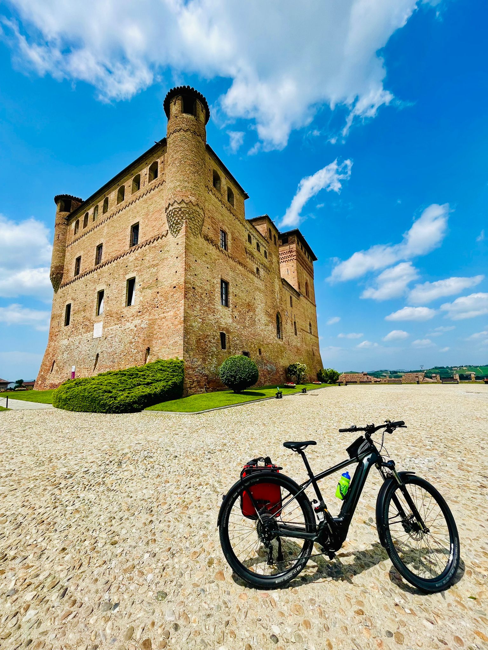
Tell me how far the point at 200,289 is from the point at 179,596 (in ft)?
47.5

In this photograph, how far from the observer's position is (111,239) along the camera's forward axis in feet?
66.7

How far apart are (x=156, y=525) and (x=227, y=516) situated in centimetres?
123

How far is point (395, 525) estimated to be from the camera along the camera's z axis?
105 inches

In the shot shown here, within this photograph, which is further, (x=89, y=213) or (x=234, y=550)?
(x=89, y=213)

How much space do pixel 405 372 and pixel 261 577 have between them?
47.6 metres

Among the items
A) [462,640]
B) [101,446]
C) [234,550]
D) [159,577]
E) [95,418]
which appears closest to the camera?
[462,640]

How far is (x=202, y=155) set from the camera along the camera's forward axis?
16.6 m

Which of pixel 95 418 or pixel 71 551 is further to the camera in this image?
pixel 95 418

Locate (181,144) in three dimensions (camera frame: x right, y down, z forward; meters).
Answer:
(-3.82, -11.11, 15.75)

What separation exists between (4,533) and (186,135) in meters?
19.2

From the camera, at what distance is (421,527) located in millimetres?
2252

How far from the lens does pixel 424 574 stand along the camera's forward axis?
212 cm

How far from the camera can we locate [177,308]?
1438 cm

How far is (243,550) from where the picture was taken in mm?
2455

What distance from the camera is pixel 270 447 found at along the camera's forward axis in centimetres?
523

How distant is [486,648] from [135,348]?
16.4 m

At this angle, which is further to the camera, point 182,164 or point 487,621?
point 182,164

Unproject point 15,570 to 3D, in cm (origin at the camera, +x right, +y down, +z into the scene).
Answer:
(-199, 214, 222)

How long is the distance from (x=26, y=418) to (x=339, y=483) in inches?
462

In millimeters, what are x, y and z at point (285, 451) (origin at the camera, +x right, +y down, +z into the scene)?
(830, 2515, 5086)

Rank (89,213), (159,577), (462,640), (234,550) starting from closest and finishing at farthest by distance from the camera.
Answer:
(462,640), (159,577), (234,550), (89,213)

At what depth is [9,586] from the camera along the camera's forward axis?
205 cm
